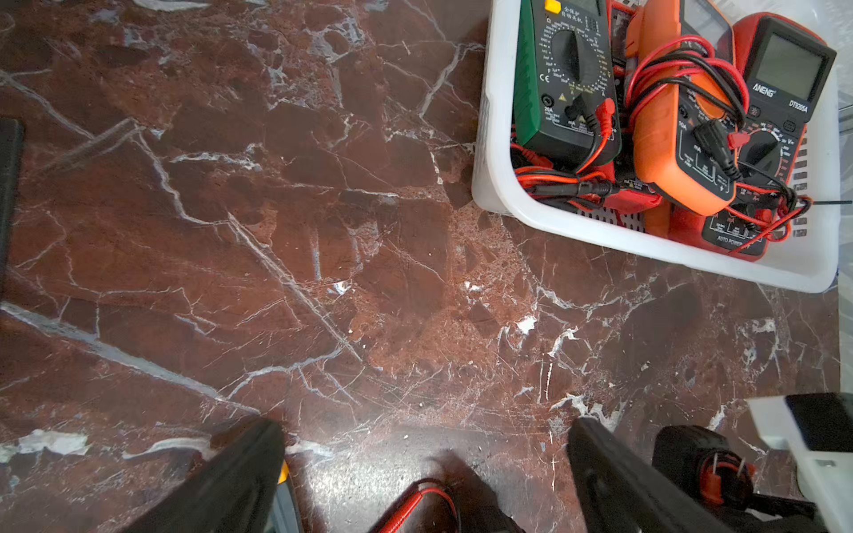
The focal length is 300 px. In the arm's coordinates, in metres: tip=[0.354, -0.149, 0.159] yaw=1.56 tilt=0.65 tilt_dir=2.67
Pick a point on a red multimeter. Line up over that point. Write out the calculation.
Red multimeter: pixel (777, 74)
Spot straight below the gripper: (364, 353)
Offset right in the picture ≈ 0.321 m
Offset up in the picture ≈ 0.212 m
Picture right, in the arm's axes = (cos(yaw), sin(yaw)) = (cos(1.56), sin(1.56)) = (0.011, 1.000)
Picture up, in the arm's axes = (-sin(yaw), cos(yaw)) = (-1.000, 0.011)
Move = offset right × picture right + offset up × picture up = 0.321 × (0.011, 1.000) + 0.212 × (-1.000, 0.011) = (-0.208, 0.323) m
Goal = tip + move = (0.354, -0.149) + (-0.208, 0.323) = (0.146, 0.174) m
Distance to move = √((-0.208)² + 0.323²) = 0.384 m
Lined up to begin with (within 0.02 m)? 0.384 ≥ 0.02, so no
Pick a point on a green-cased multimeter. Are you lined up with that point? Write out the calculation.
Green-cased multimeter: pixel (564, 69)
Spot straight below the gripper: (364, 353)
Offset right in the picture ≈ 0.127 m
Offset up in the picture ≈ 0.192 m
Picture right, in the arm's axes = (cos(yaw), sin(yaw)) = (cos(1.56), sin(1.56)) = (0.011, 1.000)
Picture up, in the arm's axes = (-sin(yaw), cos(yaw)) = (-1.000, 0.011)
Move = offset right × picture right + offset up × picture up = 0.127 × (0.011, 1.000) + 0.192 × (-1.000, 0.011) = (-0.191, 0.129) m
Goal = tip + move = (0.354, -0.149) + (-0.191, 0.129) = (0.163, -0.020) m
Distance to move = √((-0.191)² + 0.129²) = 0.230 m
Lined up (within 0.02 m)? 0.230 ≥ 0.02, so no
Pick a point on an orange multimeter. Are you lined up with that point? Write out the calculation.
Orange multimeter: pixel (682, 173)
Spot straight below the gripper: (364, 353)
Offset right in the picture ≈ 0.189 m
Offset up in the picture ≈ 0.116 m
Picture right, in the arm's axes = (cos(yaw), sin(yaw)) = (cos(1.56), sin(1.56)) = (0.011, 1.000)
Picture up, in the arm's axes = (-sin(yaw), cos(yaw)) = (-1.000, 0.011)
Move = offset right × picture right + offset up × picture up = 0.189 × (0.011, 1.000) + 0.116 × (-1.000, 0.011) = (-0.114, 0.190) m
Goal = tip + move = (0.354, -0.149) + (-0.114, 0.190) = (0.240, 0.041) m
Distance to move = √((-0.114)² + 0.190²) = 0.222 m
Lined up (within 0.02 m)? 0.222 ≥ 0.02, so no
